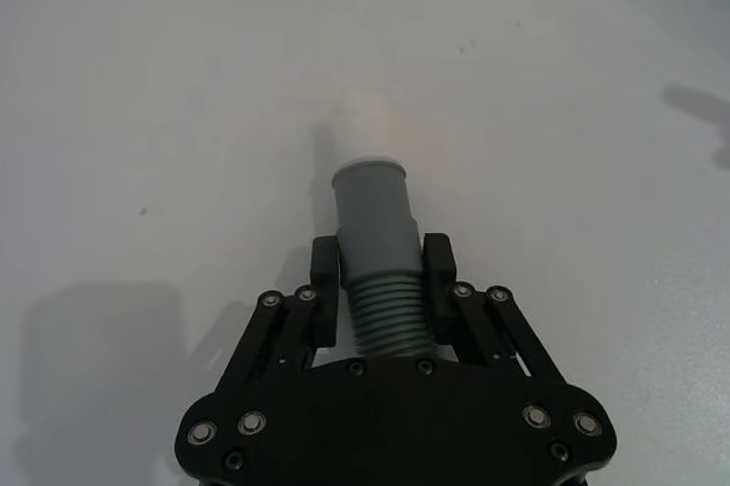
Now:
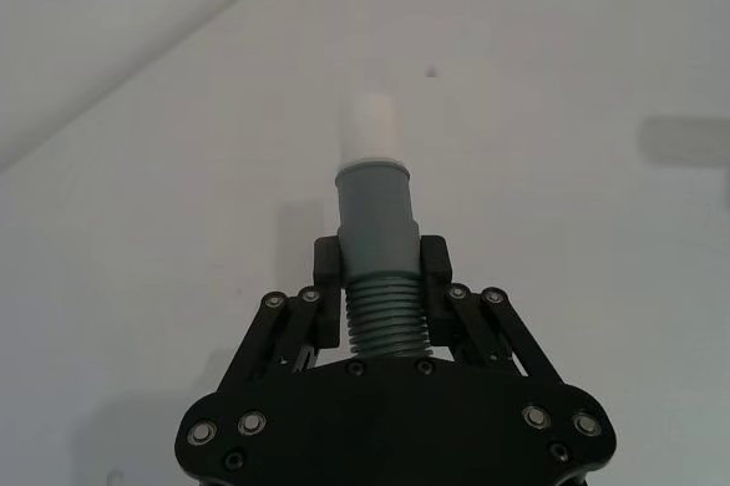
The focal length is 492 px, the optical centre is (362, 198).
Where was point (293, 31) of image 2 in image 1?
out of view
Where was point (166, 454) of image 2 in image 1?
[34, 431]
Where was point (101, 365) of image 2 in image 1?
out of view
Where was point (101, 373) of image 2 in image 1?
out of view
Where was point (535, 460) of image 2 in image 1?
on the gripper
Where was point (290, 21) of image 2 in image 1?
out of view
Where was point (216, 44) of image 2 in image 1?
out of view
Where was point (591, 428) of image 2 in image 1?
on the gripper
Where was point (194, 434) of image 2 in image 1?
on the gripper
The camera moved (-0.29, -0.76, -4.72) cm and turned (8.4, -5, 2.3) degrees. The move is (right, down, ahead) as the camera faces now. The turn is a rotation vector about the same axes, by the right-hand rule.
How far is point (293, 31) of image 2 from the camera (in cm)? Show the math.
Match in image 1: out of view, so can't triangulate
Estimated depth ≈ 26.1 cm
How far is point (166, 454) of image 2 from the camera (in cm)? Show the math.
Match in image 1: (34, 431)
Lens distortion: small
With the camera's turn undone = (34, 431) rotated by (-8.4, 5, -2.3) degrees = (79, 524)
Shift in x = 79 − 166 = -87 px
Pixels from centre = 79 − 362 = -283 px
Depth = (focal length × move right − pixels from centre × move ahead) ÷ shift = (492 × (-0.29) − (-283) × (-4.72)) ÷ (-87) = (-142.68 − 1335.76) ÷ (-87) = -1478.44 ÷ (-87) = 17.0 cm
